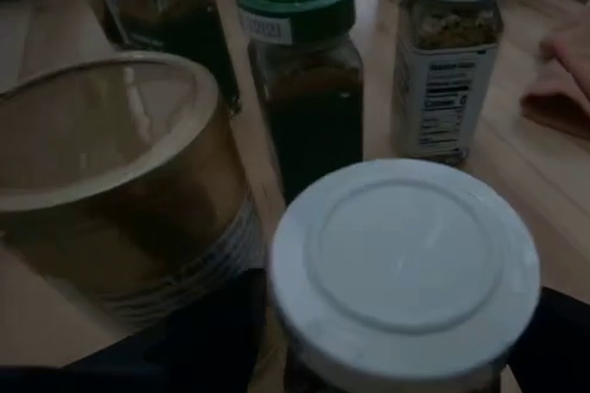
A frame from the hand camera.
In image terms, to be aligned with the gripper, the green-lidded jar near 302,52 must travel to the right.
the depth move for the round lid near 406,273 to reach the green-lidded jar, relative to the camera, is farther
With the dark green lid near 280,22 as reference, camera depth of the round lid near 406,273: closer.
The vertical direction in the picture that takes the round lid near 406,273 to the green-lidded jar is up.
For the round lid near 406,273 to be centred across the width of the image, it must move to the left.
Looking at the dark green lid near 280,22, you'd find the gripper off to the right in this shot.
The round lid near 406,273 is the target; the vertical direction the dark green lid near 280,22 needs to travel in the image is down.
